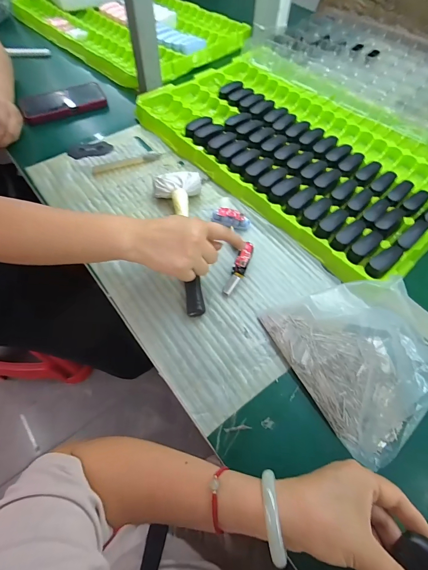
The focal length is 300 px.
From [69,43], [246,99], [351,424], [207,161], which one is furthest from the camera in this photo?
[69,43]

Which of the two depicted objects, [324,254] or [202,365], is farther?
[324,254]

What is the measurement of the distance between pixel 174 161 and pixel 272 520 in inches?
21.19

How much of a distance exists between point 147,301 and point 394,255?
0.352 meters

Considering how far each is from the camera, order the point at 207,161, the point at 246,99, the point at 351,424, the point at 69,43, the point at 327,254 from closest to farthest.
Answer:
1. the point at 351,424
2. the point at 327,254
3. the point at 207,161
4. the point at 246,99
5. the point at 69,43

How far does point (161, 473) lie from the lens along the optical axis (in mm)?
260

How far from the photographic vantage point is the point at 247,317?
15.91 inches

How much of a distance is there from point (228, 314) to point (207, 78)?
57.5cm

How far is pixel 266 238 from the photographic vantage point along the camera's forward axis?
472 millimetres

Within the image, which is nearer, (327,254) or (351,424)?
(351,424)

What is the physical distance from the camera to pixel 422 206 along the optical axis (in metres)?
0.503

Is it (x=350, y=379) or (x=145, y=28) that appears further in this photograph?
(x=145, y=28)

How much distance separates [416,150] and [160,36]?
0.653 m

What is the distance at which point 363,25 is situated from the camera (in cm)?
82.4

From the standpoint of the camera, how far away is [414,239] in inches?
17.42

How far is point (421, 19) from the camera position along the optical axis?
3.097 ft

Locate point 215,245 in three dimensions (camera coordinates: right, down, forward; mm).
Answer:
(2, -53, 402)

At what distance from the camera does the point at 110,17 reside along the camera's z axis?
2.718 ft

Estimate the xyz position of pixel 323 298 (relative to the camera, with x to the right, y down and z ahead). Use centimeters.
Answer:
(13.9, 1.7, 37.9)

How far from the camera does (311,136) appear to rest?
22.20 inches

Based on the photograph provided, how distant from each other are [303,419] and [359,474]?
0.103 metres

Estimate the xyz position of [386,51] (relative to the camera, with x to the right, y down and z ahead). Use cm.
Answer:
(42.2, -57.0, 73.1)

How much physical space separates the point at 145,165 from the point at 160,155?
0.036 metres
